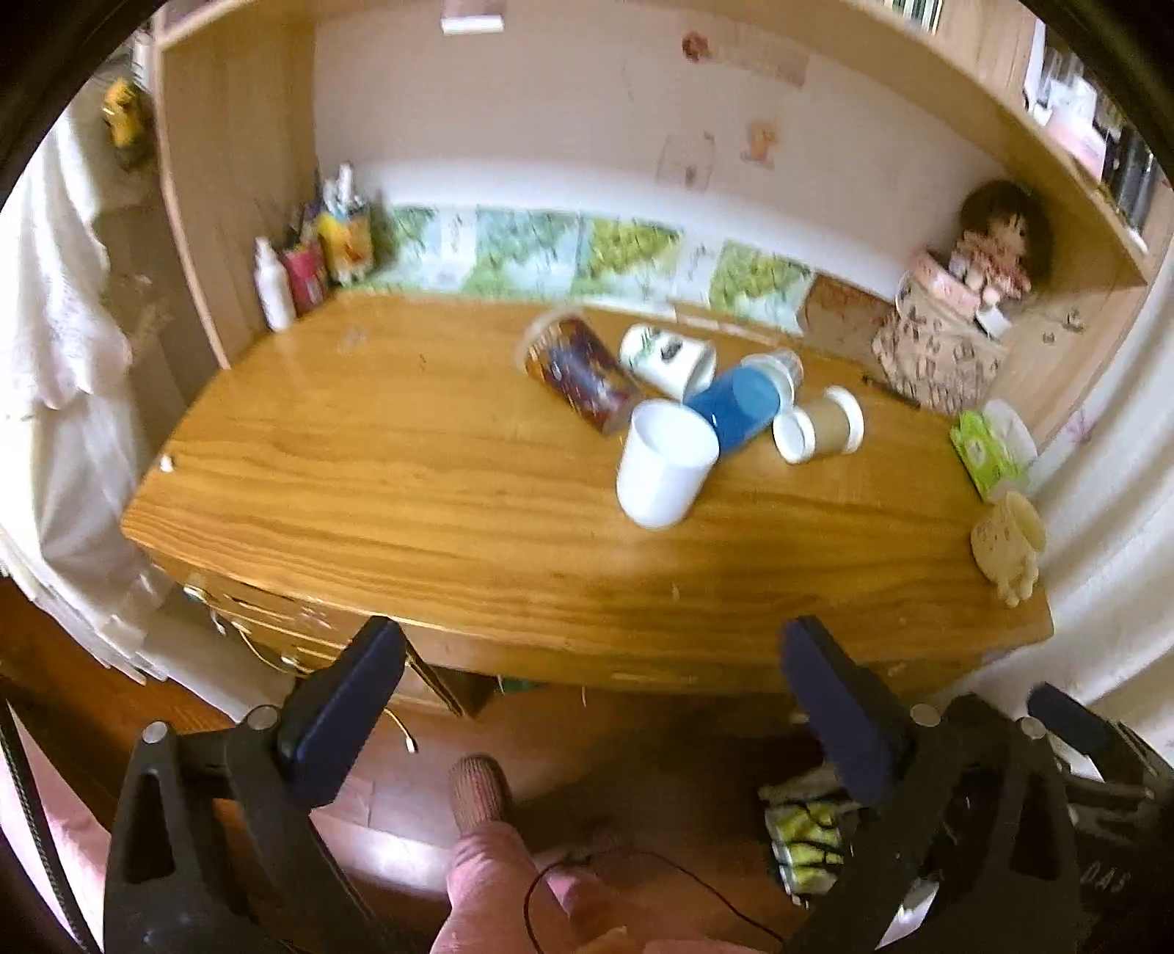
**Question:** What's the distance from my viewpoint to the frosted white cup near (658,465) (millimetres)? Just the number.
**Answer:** 311

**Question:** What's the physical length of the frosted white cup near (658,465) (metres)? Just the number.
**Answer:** 0.104

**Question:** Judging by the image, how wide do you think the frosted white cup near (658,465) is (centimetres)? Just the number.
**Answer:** 6.4

